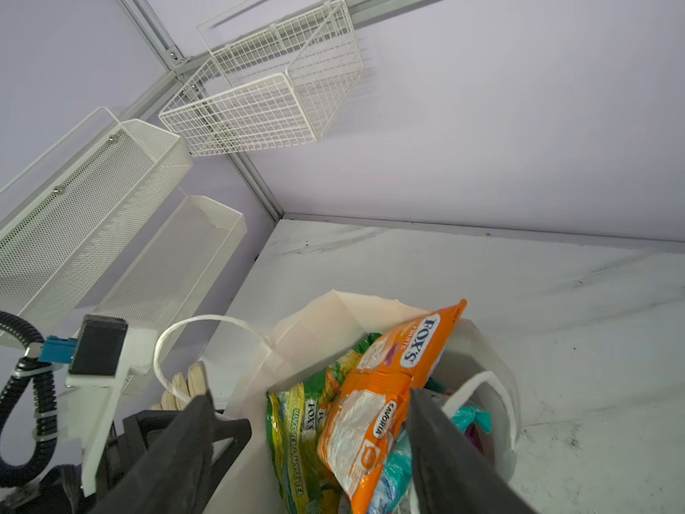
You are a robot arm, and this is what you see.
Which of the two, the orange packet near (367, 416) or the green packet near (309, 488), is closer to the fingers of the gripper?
the orange packet

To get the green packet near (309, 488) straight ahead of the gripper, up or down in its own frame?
down

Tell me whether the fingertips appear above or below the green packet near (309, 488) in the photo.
above

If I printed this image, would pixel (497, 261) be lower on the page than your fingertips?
no

